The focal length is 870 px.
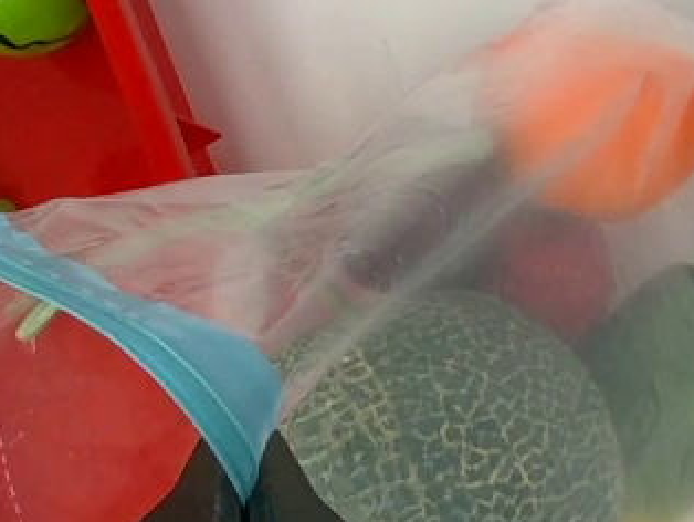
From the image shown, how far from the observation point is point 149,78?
354 millimetres

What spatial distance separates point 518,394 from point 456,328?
22mm

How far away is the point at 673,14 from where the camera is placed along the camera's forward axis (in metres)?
0.361

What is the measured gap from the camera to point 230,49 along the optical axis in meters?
0.424

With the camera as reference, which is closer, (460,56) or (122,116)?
(460,56)

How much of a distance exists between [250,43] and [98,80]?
0.087 metres

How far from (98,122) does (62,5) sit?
2.61 inches

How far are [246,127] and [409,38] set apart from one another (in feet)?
0.283

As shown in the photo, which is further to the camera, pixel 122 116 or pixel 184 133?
pixel 122 116

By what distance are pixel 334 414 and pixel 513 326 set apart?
0.181 feet

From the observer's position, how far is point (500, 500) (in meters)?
0.211

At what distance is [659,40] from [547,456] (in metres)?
0.196

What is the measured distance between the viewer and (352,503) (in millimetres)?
199

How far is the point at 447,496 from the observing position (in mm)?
207

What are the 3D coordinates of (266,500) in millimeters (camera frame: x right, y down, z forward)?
(-10, 29, 103)

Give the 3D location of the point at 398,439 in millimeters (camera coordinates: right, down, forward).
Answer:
(12, 42, 206)

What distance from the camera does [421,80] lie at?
0.393m

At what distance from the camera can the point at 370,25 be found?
0.402 metres

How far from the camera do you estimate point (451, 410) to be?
21.3 centimetres

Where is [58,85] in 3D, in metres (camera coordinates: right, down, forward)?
(-0.154, -0.093, 0.454)
